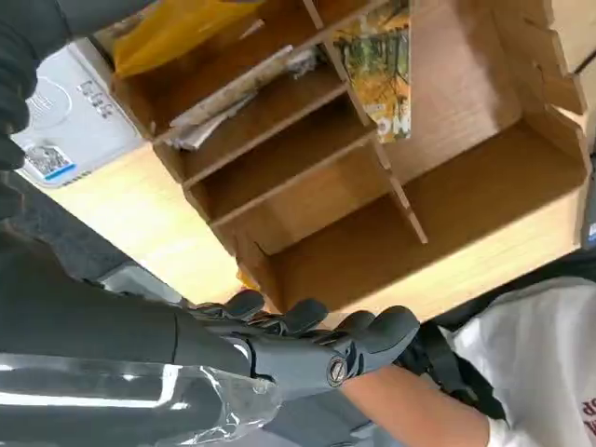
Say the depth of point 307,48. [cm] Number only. 19.1
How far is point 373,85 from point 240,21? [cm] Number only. 8.6
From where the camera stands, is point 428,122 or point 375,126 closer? point 375,126
